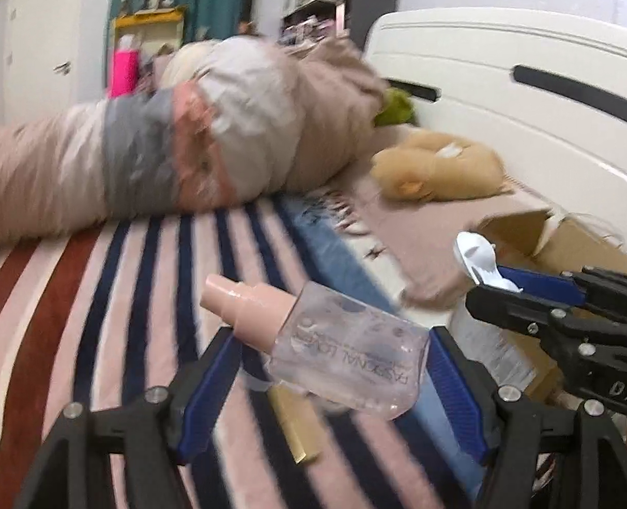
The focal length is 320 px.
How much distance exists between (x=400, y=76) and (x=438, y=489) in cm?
130.8

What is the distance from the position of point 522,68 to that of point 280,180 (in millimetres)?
716

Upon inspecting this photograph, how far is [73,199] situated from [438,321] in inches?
25.80

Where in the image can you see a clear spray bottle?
(343, 357)

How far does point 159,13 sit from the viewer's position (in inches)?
70.73

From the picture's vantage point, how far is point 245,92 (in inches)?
20.62

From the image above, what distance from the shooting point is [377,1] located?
46.60 inches

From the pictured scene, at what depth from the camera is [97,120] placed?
0.471 metres

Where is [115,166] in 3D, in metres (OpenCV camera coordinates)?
(-0.366, -0.157, 0.484)

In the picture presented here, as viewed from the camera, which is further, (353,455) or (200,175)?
(200,175)

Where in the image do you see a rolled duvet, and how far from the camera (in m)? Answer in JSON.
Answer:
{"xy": [152, 155], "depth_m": 0.518}

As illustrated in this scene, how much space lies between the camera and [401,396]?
97 millimetres

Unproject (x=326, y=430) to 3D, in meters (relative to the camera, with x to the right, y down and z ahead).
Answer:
(0.011, 0.172, 0.275)

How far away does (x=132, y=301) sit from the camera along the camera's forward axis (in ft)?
1.305

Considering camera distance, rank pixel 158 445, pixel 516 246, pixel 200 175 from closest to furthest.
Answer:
1. pixel 158 445
2. pixel 516 246
3. pixel 200 175

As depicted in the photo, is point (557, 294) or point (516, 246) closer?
point (557, 294)

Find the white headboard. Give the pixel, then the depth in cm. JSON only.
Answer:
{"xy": [566, 94], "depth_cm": 50.0}

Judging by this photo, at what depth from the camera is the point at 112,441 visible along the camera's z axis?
0.063 meters

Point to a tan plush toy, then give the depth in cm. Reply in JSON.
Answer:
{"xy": [438, 165], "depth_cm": 54.6}

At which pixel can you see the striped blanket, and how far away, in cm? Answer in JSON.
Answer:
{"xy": [75, 336], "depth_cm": 32.0}

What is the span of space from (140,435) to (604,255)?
0.452 m

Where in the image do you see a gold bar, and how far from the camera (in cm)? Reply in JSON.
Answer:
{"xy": [296, 424], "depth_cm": 26.5}

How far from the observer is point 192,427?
0.072 meters
